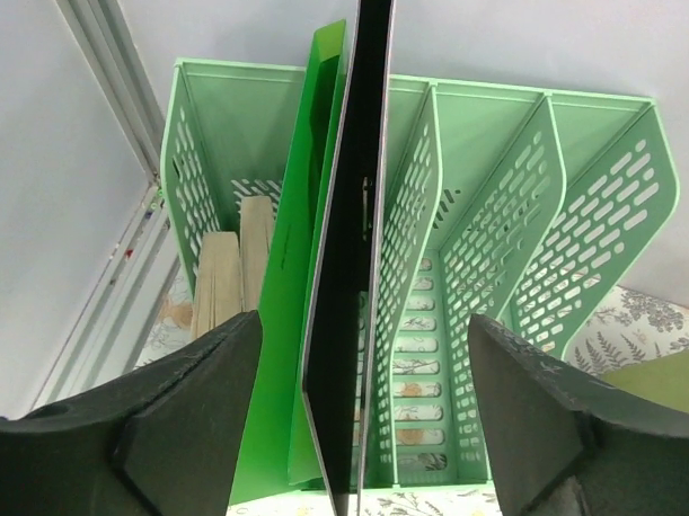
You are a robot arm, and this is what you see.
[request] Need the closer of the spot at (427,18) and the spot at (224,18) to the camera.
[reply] the spot at (427,18)
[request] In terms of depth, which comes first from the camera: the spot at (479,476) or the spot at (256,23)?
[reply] the spot at (256,23)
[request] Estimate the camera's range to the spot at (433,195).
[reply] 30.1 centimeters
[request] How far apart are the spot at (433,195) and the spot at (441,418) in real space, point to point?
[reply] 28.7 centimeters
